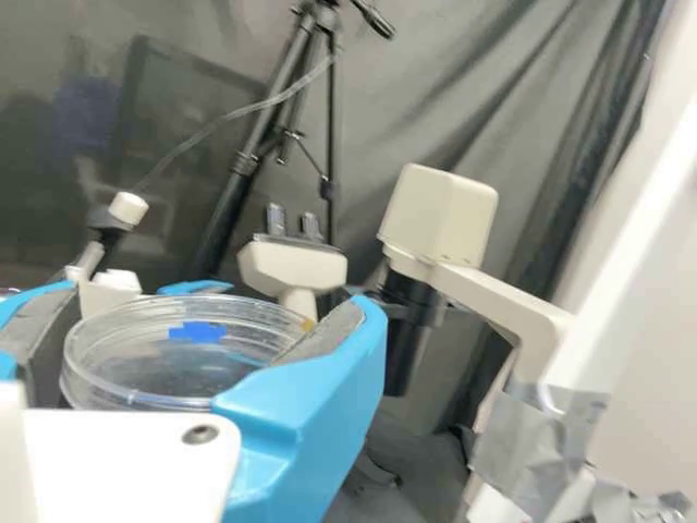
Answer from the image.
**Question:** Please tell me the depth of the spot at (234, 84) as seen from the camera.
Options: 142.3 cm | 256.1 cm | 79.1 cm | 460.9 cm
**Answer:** 79.1 cm

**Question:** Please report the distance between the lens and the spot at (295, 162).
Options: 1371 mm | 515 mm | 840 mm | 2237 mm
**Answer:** 840 mm

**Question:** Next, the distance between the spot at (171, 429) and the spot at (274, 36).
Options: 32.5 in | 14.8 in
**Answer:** 32.5 in

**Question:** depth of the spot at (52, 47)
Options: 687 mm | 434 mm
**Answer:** 687 mm

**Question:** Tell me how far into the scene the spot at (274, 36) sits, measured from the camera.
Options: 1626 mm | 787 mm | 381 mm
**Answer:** 787 mm

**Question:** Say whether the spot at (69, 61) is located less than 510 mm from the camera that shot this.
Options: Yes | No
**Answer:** No

